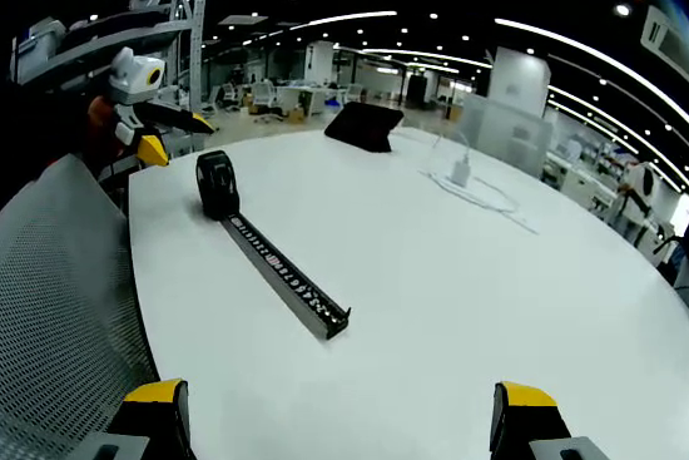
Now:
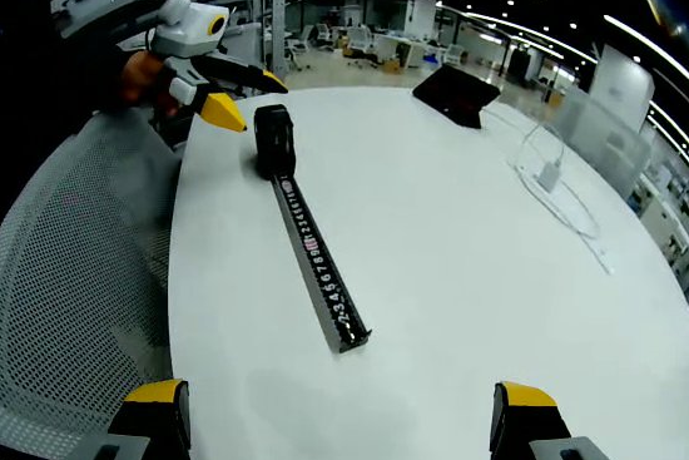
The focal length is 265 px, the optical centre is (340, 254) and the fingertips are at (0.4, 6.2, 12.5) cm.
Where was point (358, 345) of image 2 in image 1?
[343, 328]
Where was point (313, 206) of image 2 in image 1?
[265, 232]
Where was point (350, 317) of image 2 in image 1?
[326, 307]
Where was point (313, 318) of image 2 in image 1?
[293, 317]
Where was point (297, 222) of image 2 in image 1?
[255, 246]
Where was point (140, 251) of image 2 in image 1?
[104, 288]
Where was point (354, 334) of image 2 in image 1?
[335, 318]
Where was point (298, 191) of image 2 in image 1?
[248, 223]
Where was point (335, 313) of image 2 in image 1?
[313, 307]
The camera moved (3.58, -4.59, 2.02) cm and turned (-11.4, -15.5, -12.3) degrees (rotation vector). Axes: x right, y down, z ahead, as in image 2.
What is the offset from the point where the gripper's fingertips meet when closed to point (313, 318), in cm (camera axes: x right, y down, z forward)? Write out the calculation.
In image 1: (293, 317)
Lens distortion: small
With the camera's turn undone = (293, 317) rotated by (11.4, 15.5, 12.3) degrees = (359, 259)
Parallax in y = 259 − 318 = -59 px
Pixels from centre = 259 − 254 = 5 px
Depth = (focal length × move down − pixels from centre × move ahead) / parallax = (265 × (-4.59) − 5 × 2.02) / (-59) = (-1216.35 − 10.1) / (-59) = -1226.45 / (-59) = 20.8 cm
Right of the camera ≈ -2.1 cm
Down from the camera ≈ 5.2 cm
From the fingertips = (right, down, depth) − fingertips = (-2.1, 5.2, 20.8) − (0.4, 6.2, 12.5) = (-2.5, -1.0, 8.3) cm
Between the fingers? no
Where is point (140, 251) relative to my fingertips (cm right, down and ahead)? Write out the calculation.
In image 1: (104, 288)
Lens distortion: too large to triangulate
Depth by eye ≈ 22.2 cm
Right of the camera ≈ -21.0 cm
Down from the camera ≈ -0.3 cm
From the fingertips = (right, down, depth) − fingertips = (-21.0, -0.3, 22.2) − (0.4, 6.2, 12.5) = (-21.4, -6.5, 9.7) cm
Between the fingers? no
